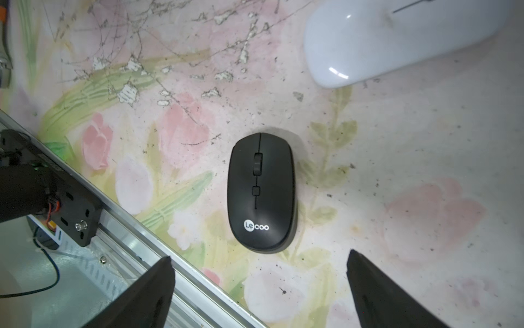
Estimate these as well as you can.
(1) Using the usual image convention with the origin at the top-left corner, which has a greater row index: the black mouse @ (261, 175) or the white mouse @ (364, 38)?
Options: the black mouse | the white mouse
Solution: the black mouse
(2) The arm sets a ruler down so it separates the white mouse @ (364, 38) from the black mouse @ (261, 175). Which side of the ruler is the black mouse @ (261, 175) on in the image, left or right?
Options: left | right
Solution: left
(3) For the white mouse @ (364, 38) to have a smaller x coordinate than the black mouse @ (261, 175), which way must the x-axis increase across the image: left or right?
Options: right | left
Solution: left
